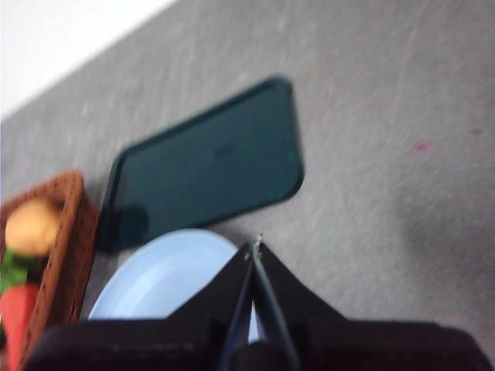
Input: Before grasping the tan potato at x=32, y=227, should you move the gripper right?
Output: no
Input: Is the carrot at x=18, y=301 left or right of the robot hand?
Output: The carrot at x=18, y=301? left.
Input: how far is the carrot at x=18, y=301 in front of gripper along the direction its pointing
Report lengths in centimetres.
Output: The carrot at x=18, y=301: 19.8 centimetres.
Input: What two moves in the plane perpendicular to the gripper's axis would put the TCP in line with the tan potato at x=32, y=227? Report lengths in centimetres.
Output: It's 24.7 centimetres to the left and 11.4 centimetres down in the gripper's frame.
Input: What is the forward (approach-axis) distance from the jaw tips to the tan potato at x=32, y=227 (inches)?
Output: Still 9.6 inches.
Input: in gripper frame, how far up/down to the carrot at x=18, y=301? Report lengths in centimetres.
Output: In the end effector's frame, the vertical correction needed to align with the carrot at x=18, y=301 is 17.8 centimetres down.
